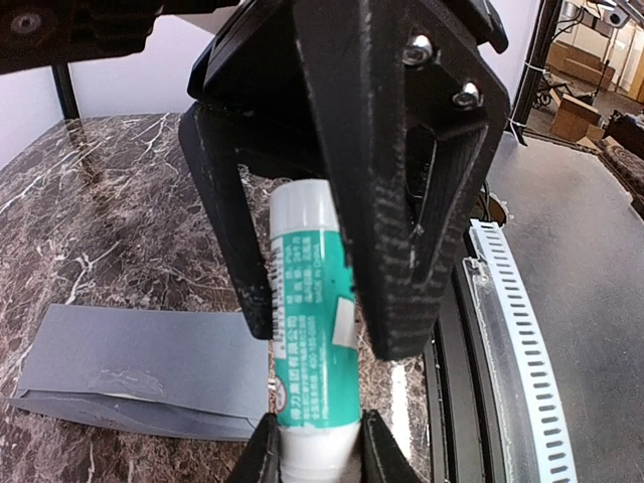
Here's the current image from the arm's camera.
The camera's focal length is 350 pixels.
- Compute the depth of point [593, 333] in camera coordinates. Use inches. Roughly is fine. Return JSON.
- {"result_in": 11}
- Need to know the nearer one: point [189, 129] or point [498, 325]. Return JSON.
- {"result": "point [189, 129]"}
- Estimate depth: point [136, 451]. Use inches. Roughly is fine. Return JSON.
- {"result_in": 7}
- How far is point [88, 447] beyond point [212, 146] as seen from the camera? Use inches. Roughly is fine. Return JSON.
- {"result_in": 3}
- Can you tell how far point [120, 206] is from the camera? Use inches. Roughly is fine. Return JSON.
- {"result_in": 15}
